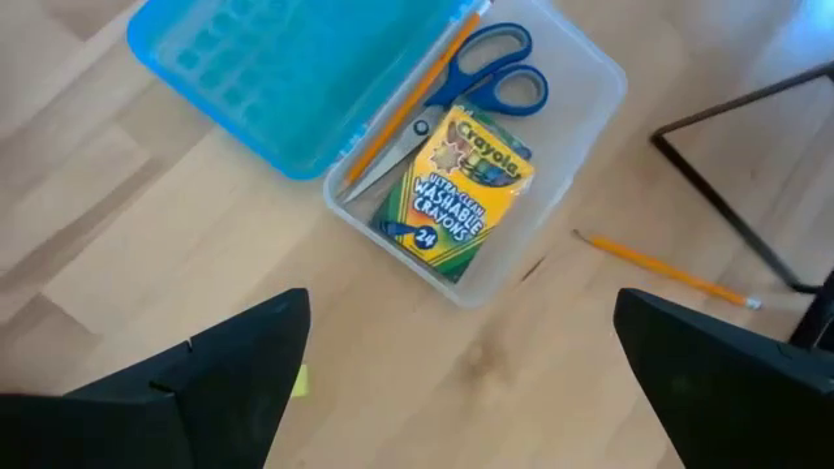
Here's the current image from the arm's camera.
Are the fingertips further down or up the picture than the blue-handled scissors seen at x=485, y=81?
Down
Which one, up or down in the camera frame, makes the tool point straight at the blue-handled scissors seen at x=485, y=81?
up
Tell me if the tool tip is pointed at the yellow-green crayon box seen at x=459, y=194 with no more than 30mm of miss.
Yep
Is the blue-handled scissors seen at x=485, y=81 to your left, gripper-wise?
Nope
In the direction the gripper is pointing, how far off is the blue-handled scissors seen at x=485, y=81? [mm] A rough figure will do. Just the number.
250
